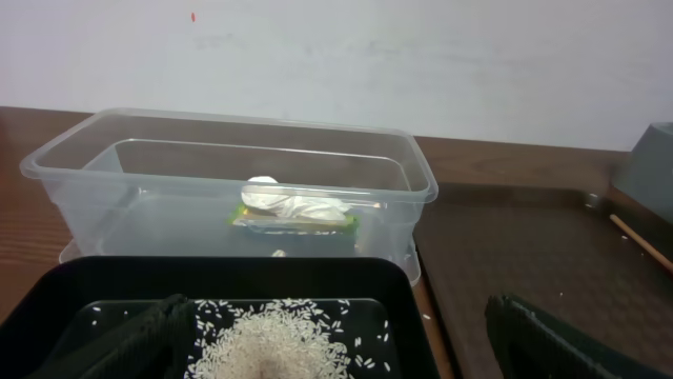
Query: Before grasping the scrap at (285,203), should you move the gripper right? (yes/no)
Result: no
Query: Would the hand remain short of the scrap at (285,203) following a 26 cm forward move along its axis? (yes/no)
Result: no
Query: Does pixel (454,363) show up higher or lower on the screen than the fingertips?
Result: lower
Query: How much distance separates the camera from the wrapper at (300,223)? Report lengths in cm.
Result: 28 cm
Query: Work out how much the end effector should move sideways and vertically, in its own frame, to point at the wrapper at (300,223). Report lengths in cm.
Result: left by 3 cm, then down by 7 cm
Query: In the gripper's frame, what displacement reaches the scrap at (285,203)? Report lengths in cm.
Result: left by 4 cm, then down by 5 cm, then forward by 16 cm
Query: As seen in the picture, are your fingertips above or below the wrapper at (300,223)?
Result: below
